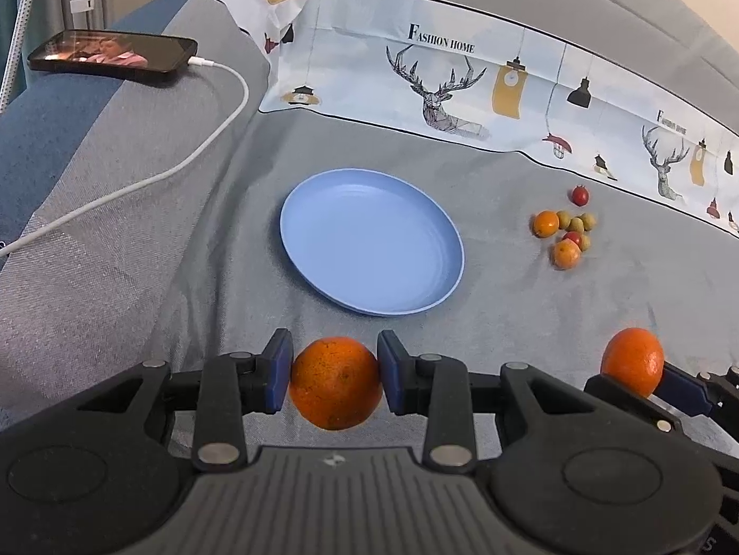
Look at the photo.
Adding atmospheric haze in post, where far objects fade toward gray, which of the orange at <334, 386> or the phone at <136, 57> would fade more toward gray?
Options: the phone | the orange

the phone

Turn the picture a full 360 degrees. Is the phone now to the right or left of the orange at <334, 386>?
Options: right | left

left

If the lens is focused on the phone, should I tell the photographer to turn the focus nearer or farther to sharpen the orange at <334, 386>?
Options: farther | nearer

nearer

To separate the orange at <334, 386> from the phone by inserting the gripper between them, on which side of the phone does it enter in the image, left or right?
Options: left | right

right

